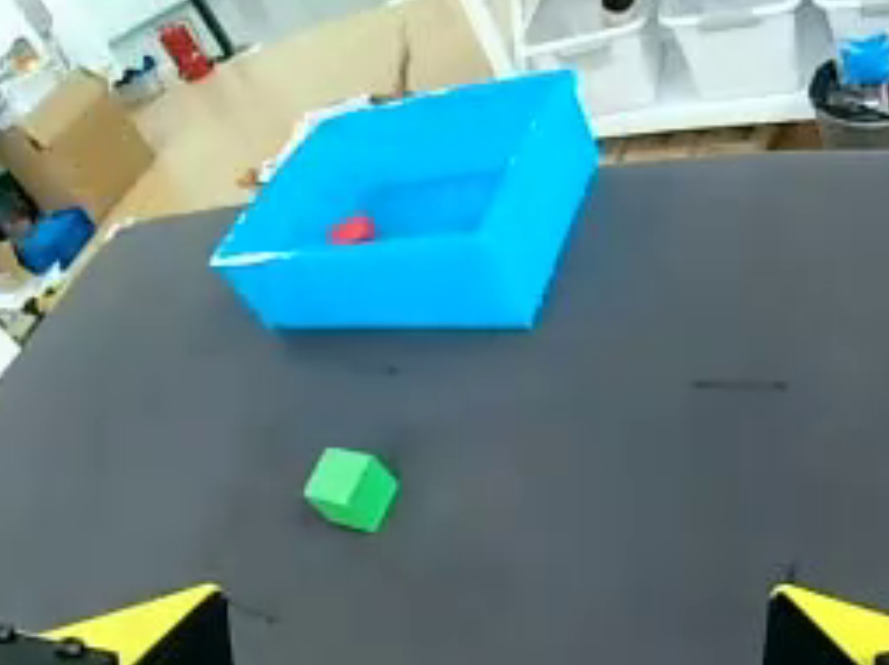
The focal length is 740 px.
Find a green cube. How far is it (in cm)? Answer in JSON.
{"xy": [348, 484], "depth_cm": 34.8}
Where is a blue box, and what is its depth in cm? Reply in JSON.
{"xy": [474, 173], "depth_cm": 54.4}
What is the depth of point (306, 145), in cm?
54.1
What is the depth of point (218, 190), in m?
2.558
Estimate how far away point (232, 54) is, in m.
3.953
